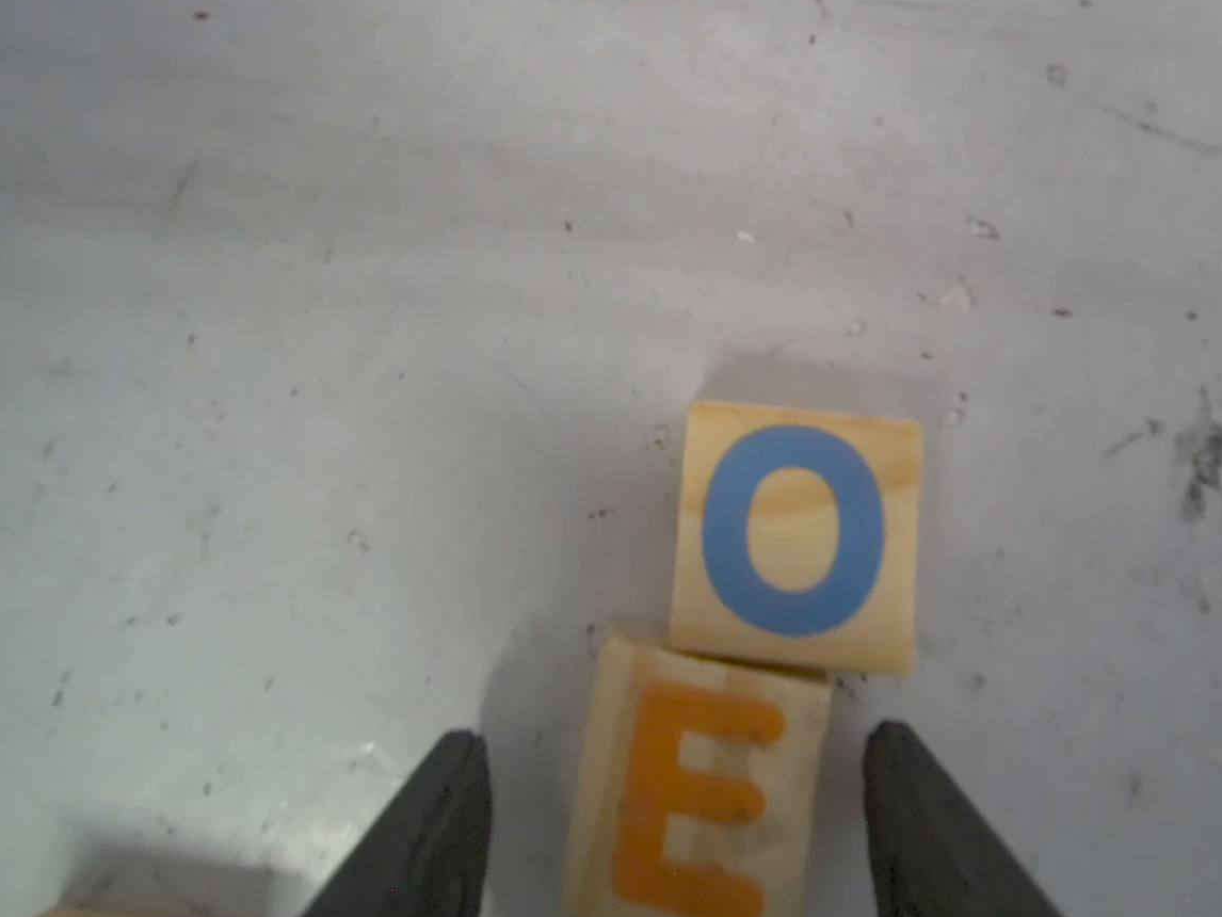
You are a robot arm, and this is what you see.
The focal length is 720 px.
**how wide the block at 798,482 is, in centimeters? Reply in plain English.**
For the block at 798,482, the width is 3.0 centimeters.

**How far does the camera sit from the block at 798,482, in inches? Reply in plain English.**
From the lens, the block at 798,482 is about 3.6 inches away.

